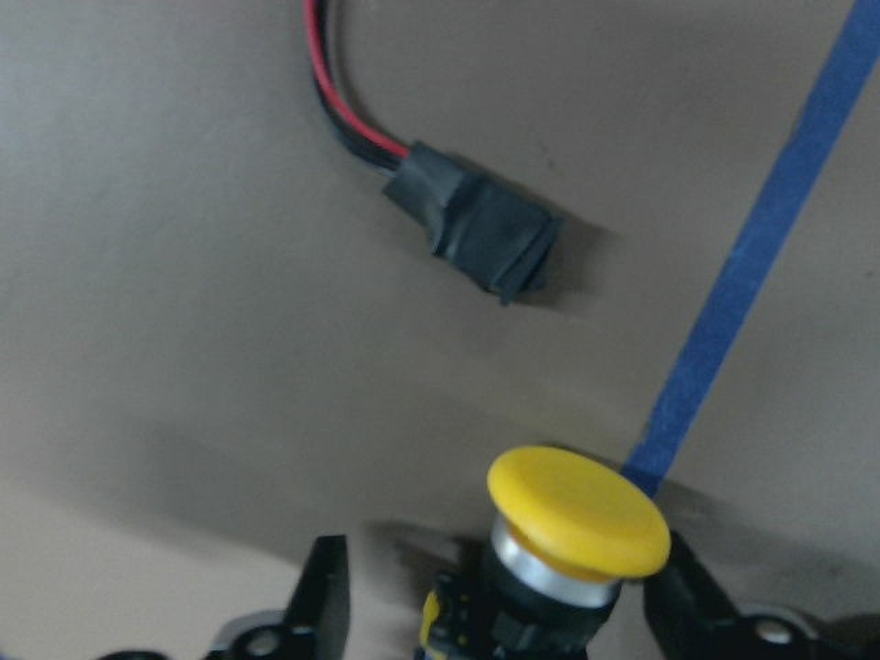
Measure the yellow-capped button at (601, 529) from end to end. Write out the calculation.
True size ~ 3.7 cm
Opposite edges: (492, 464), (662, 566)
Size in pixels = sqrt((662 - 492)**2 + (566 - 464)**2) = 198 px
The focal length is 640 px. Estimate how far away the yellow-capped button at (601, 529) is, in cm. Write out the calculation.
Depth = focal length * true size / size in pixels = 640 * 3.7 / 198 = 12.0 cm
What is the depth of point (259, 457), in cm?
15.3
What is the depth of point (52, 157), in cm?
14.2
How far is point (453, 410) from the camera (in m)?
0.150
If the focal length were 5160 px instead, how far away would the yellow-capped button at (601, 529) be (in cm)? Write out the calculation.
Depth = focal length * true size / size in pixels = 5160 * 3.7 / 198 = 96.4 cm
